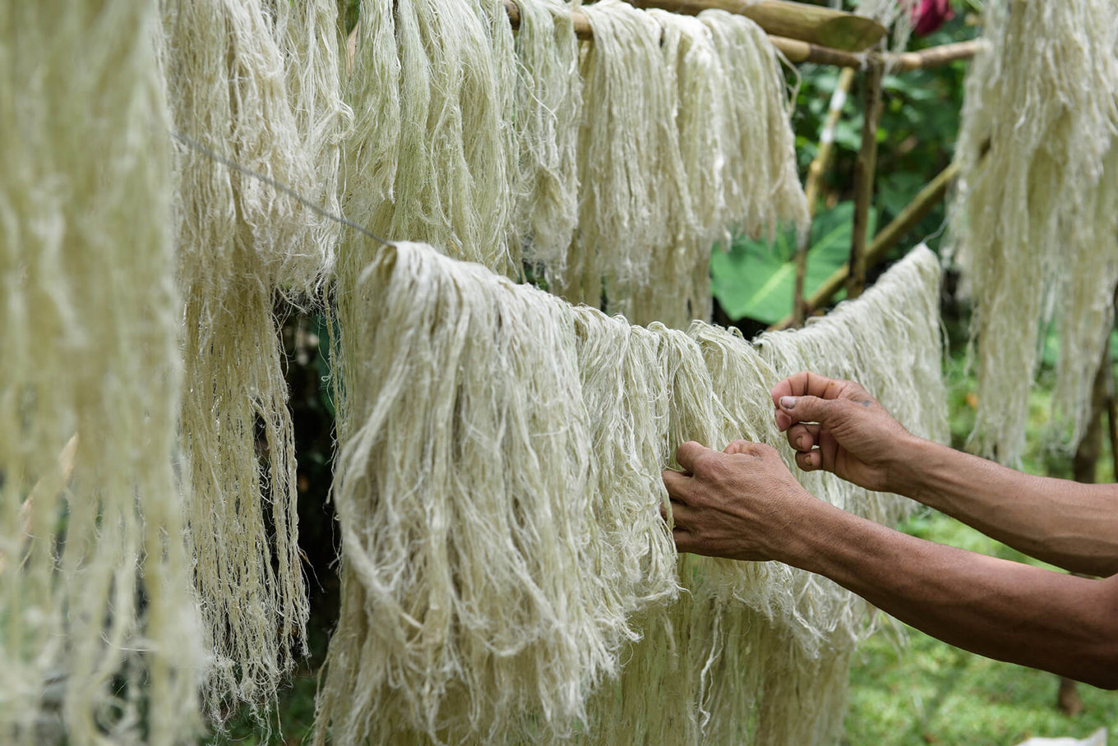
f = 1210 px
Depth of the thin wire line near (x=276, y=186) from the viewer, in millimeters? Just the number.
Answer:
974
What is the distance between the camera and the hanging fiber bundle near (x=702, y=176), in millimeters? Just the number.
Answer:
1347
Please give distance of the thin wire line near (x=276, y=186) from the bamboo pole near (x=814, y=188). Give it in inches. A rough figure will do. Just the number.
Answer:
45
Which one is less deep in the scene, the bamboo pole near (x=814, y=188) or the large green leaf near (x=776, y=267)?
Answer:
bamboo pole
